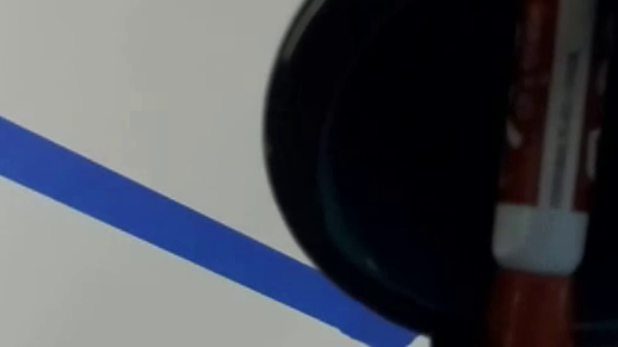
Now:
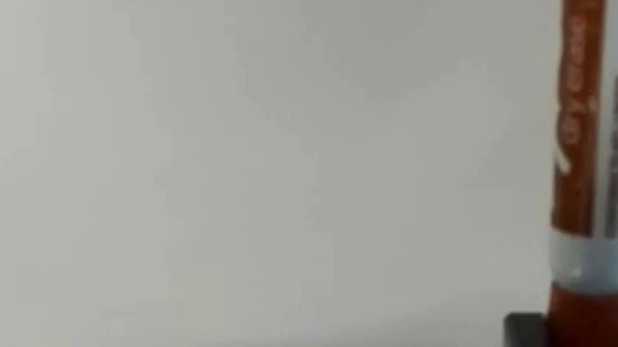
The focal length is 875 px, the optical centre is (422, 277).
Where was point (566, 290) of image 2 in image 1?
moved
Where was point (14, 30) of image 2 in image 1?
out of view
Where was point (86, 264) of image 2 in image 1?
out of view
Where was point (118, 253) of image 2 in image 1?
out of view
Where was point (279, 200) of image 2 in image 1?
out of view
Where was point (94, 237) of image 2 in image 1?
out of view
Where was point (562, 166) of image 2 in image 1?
moved
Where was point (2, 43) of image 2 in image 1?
out of view
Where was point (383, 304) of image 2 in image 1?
out of view
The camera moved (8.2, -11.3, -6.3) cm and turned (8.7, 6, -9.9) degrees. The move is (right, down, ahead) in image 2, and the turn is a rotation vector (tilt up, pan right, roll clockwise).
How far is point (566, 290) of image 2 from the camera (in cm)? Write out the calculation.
Same point in image 1: it moved, so can't triangulate
Depth ≈ 15.7 cm
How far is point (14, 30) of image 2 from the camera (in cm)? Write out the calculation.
Same point in image 1: out of view, so can't triangulate
Depth ≈ 18.0 cm
